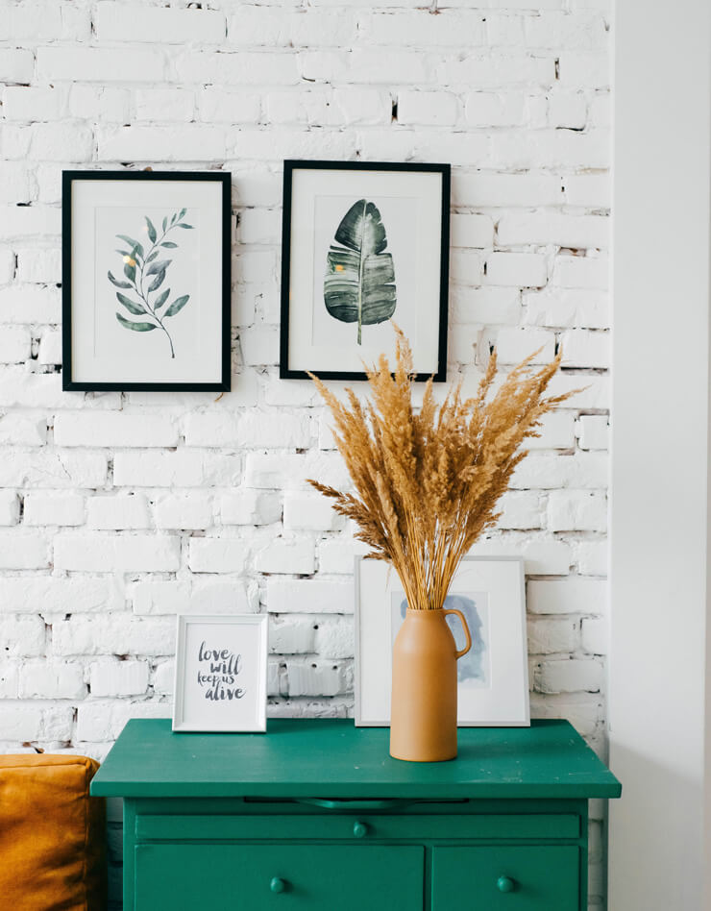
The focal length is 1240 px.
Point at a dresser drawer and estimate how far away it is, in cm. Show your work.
Pixel: (355, 827)
Edge pixels: (135, 827), (577, 824)
Size in the image = √((577 − 135)² + (827 − 824)²) = 442 px
True size ≈ 75.3 cm
Depth = focal length × true size / size in the image = 1240 × 75.3 / 442 = 211.2 cm
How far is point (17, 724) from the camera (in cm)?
244.8
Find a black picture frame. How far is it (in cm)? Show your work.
Pixel: (67, 280)
Edge pixels: (144, 389), (146, 170)
Size in the image = √((146 − 144)² + (389 − 170)²) = 219 px
True size ≈ 43.2 cm
Depth = focal length × true size / size in the image = 1240 × 43.2 / 219 = 244.6 cm
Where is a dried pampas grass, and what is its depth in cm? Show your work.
Pixel: (431, 465)
Edge pixels: (378, 557), (495, 354)
Size in the image = √((495 − 378)² + (557 − 354)²) = 234 px
True size ≈ 40.6 cm
Depth = focal length × true size / size in the image = 1240 × 40.6 / 234 = 215.1 cm
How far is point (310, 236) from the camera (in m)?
2.460
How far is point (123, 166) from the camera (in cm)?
247.1
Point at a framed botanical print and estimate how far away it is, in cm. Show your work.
Pixel: (145, 281)
Edge pixels: (145, 171), (147, 388)
Size in the image = √((147 − 145)² + (388 − 171)²) = 217 px
True size ≈ 43.0 cm
Depth = focal length × true size / size in the image = 1240 × 43.0 / 217 = 245.7 cm
